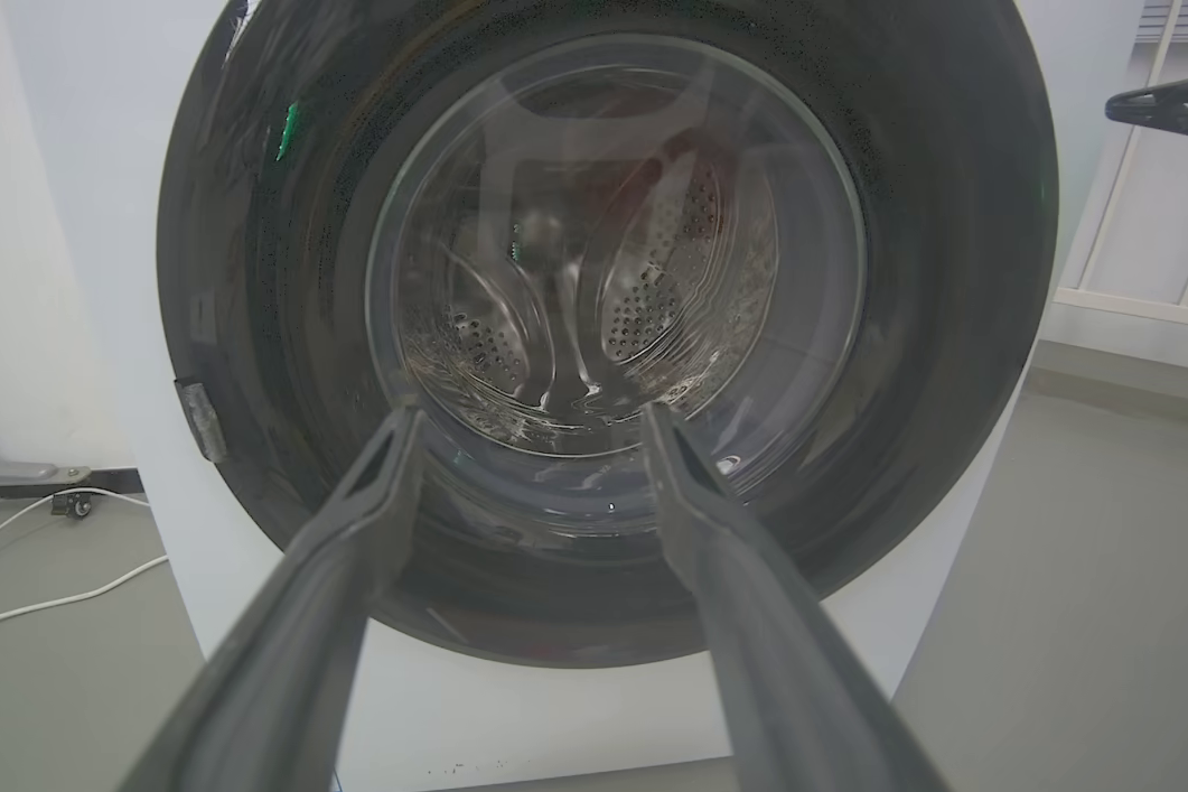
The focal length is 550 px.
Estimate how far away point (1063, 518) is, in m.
0.925
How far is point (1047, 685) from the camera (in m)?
0.648
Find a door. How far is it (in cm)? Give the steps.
Position in the image: (952, 337)
Opposite edges: (165, 334), (1035, 334)
Size in the image = 1035 − 165 = 870 px
True size ≈ 49.8 cm
Distance from the camera = focal length × true size ÷ size in the image = 550 × 49.8 ÷ 870 = 31.5 cm
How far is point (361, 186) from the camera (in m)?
0.294
